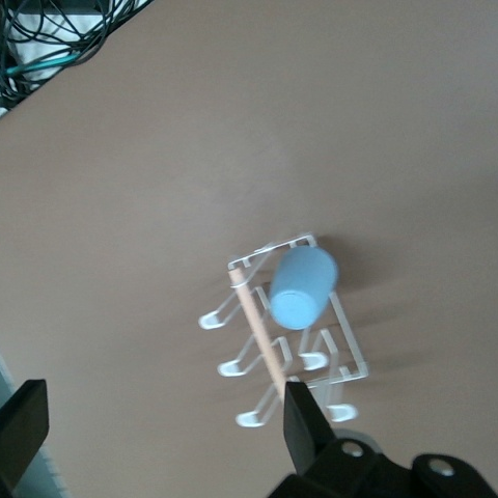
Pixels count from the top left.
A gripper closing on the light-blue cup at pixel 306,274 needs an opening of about 7 centimeters.
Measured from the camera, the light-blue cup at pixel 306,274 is 47 centimeters away.
